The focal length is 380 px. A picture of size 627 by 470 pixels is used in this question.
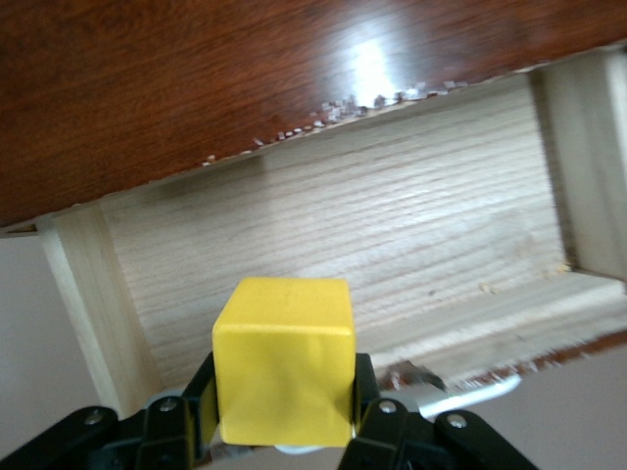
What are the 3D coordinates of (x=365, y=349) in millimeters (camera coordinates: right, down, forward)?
(31, 70, 237)

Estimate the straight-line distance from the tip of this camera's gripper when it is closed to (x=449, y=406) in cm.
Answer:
10.1

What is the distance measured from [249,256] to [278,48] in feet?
0.450

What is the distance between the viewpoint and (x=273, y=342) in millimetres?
132

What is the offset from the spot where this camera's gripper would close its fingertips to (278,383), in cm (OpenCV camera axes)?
(-0.2, -0.7, -2.9)

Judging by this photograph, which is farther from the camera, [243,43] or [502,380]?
[502,380]

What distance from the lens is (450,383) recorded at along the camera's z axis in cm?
19.7

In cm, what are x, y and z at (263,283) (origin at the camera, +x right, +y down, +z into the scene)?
(-2.4, 2.1, 17.0)

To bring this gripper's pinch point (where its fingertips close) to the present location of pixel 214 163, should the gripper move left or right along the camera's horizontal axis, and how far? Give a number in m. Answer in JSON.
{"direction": "left", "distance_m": 0.033}

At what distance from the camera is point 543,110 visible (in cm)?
25.0

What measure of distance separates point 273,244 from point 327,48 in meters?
0.132

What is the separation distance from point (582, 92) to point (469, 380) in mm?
178

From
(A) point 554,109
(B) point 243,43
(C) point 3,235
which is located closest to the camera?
(B) point 243,43

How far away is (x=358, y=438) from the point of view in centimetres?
9.6

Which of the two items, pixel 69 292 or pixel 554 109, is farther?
pixel 554 109

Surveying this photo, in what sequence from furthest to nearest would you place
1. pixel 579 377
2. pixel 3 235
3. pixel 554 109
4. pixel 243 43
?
pixel 579 377, pixel 554 109, pixel 3 235, pixel 243 43

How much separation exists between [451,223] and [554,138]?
0.289 feet

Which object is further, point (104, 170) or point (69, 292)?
point (69, 292)

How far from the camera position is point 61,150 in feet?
0.531

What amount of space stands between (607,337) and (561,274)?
0.241 feet

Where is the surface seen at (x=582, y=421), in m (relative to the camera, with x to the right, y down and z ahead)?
(0.284, 0.197, 0.401)

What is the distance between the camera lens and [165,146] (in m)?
0.161

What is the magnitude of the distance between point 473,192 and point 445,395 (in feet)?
0.439

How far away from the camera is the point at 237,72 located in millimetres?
159

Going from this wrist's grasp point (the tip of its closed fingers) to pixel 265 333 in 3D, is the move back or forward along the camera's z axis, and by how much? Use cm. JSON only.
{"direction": "back", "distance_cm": 3.2}

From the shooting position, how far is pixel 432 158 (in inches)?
9.99

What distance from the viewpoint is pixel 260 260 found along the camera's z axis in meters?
0.257
